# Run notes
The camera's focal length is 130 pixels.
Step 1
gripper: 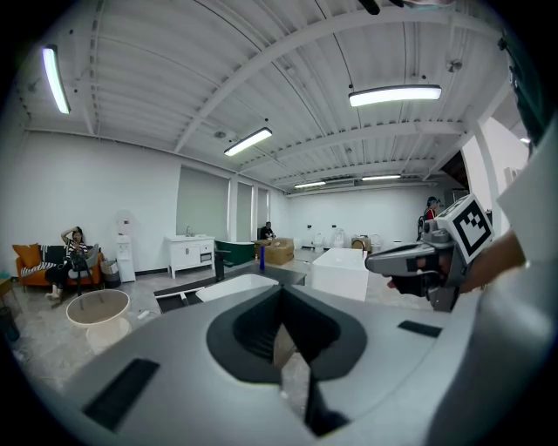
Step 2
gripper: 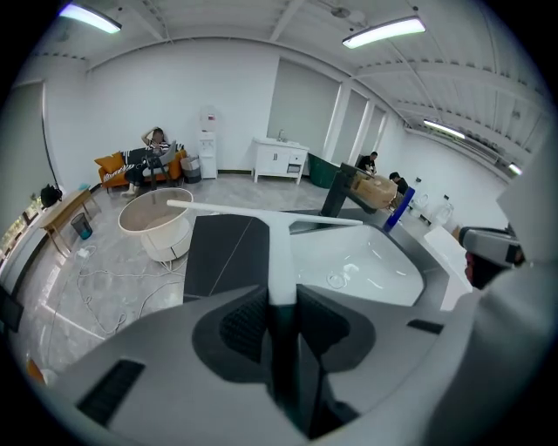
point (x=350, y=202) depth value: 2.52 metres
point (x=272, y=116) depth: 2.17 metres
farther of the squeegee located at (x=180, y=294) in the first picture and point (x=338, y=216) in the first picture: point (x=338, y=216) in the first picture
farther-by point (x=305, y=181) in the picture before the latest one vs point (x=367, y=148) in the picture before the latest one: 2.27 metres
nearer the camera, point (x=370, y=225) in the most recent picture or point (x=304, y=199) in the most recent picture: point (x=370, y=225) in the most recent picture
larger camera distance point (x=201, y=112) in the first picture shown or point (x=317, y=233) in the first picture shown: point (x=317, y=233) in the first picture shown
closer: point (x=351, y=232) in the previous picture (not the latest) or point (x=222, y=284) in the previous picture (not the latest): point (x=222, y=284) in the previous picture (not the latest)
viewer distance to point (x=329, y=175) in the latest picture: 2.63 metres
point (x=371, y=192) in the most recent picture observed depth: 2.43 metres
